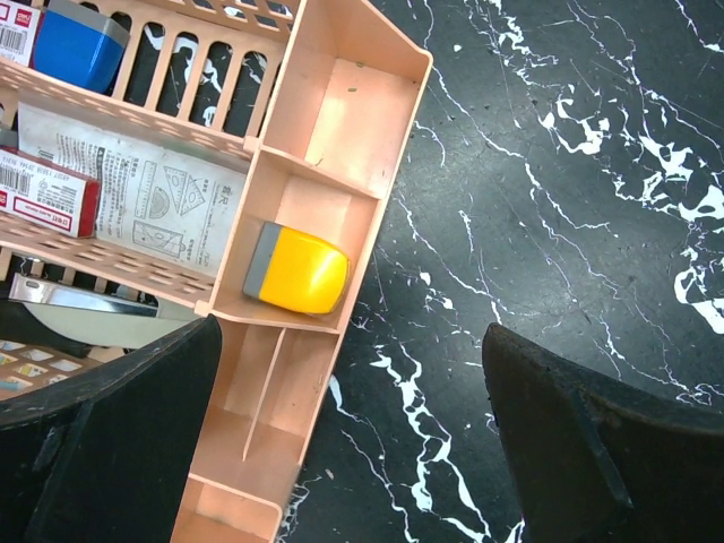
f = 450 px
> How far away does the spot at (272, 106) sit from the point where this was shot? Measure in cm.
approximately 20.0 cm
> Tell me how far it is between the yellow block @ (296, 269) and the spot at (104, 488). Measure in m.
approximately 0.165 m
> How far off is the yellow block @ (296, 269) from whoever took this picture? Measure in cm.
approximately 24.1 cm
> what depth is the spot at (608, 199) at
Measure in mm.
approximately 276 mm
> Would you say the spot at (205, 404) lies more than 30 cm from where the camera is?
no
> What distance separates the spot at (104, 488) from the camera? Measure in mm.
approximately 82 mm
